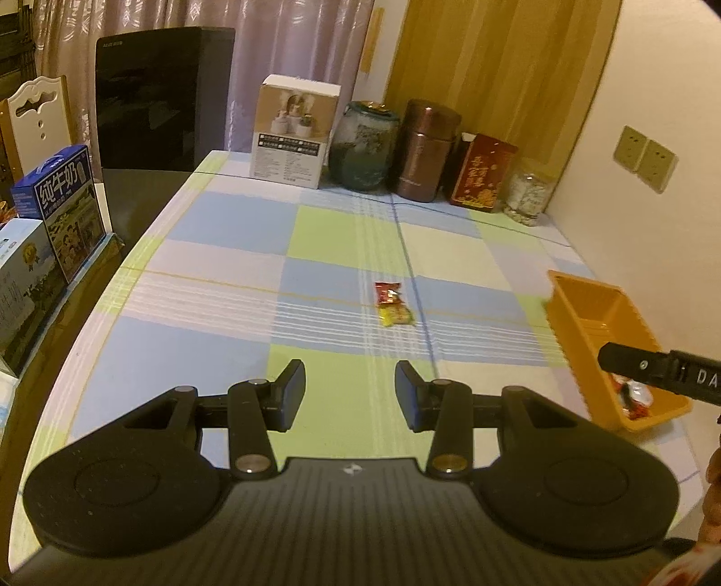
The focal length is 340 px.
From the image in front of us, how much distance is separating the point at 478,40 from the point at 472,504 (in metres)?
0.754

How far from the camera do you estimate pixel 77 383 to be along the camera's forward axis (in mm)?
232

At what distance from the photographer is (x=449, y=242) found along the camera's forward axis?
0.561 metres

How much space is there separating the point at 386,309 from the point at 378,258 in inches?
4.32

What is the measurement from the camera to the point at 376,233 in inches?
21.08

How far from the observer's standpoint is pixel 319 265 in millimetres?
441

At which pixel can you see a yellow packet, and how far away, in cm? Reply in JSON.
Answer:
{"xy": [397, 315], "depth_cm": 39.0}

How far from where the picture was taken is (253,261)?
41.9 centimetres

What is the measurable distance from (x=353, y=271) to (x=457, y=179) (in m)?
0.347

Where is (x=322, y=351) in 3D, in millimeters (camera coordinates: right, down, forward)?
(-28, 67, 339)

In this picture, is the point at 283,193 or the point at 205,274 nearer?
the point at 205,274

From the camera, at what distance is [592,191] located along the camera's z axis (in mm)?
619

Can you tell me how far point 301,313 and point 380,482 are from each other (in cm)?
32.2

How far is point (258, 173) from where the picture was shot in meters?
0.577

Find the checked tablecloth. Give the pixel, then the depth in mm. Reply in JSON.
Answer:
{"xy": [216, 288], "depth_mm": 368}

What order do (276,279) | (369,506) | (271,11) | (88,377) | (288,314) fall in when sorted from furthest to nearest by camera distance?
(271,11)
(276,279)
(288,314)
(88,377)
(369,506)

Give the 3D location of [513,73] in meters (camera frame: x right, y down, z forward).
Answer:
(0.351, -0.458, 0.561)

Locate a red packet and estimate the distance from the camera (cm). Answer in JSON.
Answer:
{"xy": [387, 290], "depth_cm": 41.8}

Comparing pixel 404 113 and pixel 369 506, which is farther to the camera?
pixel 404 113

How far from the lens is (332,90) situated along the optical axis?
507 millimetres
